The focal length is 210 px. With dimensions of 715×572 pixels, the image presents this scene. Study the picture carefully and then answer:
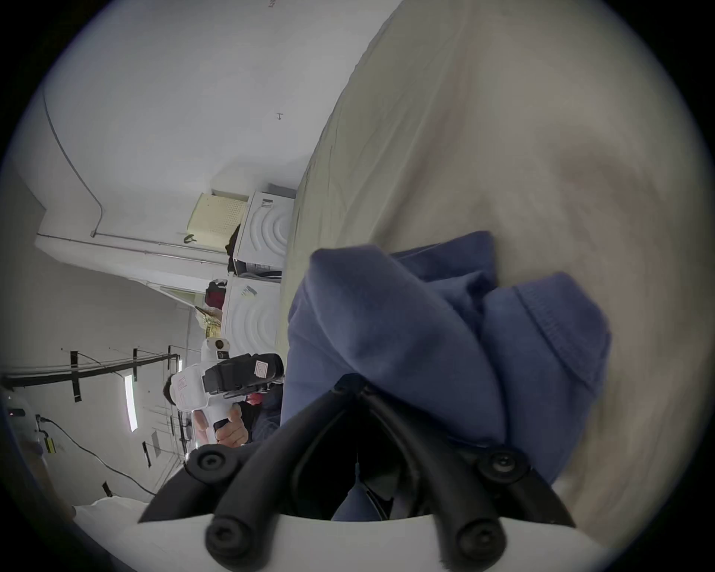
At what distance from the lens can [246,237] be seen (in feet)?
4.07

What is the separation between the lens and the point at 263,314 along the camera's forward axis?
1190mm

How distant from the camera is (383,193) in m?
0.17

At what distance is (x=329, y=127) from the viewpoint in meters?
0.63

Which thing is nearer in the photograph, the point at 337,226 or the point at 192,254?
the point at 337,226

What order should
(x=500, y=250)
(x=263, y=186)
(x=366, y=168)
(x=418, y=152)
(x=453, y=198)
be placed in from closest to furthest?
(x=500, y=250), (x=453, y=198), (x=418, y=152), (x=366, y=168), (x=263, y=186)

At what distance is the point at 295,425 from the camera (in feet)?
0.20

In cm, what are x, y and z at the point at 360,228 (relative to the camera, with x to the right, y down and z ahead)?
(0.3, -5.9, 21.1)

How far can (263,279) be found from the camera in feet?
4.08

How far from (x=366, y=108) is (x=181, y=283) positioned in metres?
2.85

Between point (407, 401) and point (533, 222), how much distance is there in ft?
0.30

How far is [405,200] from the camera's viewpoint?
14.4cm

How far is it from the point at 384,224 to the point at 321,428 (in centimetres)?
15.0

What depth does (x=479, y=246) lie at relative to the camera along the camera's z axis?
0.09 meters

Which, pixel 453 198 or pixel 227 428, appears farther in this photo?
pixel 227 428

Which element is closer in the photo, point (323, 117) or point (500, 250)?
point (500, 250)

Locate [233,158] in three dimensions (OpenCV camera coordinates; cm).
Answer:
(-87.4, -89.8, 114.1)

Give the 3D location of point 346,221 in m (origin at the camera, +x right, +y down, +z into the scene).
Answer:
(-0.015, -0.082, 0.257)

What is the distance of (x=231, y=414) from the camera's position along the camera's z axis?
247 mm

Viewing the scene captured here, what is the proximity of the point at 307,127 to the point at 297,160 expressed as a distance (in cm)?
28.9

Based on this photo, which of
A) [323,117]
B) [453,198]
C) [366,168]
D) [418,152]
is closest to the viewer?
[453,198]

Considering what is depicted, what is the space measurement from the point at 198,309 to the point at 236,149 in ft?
3.52

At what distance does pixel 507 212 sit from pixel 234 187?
6.253ft
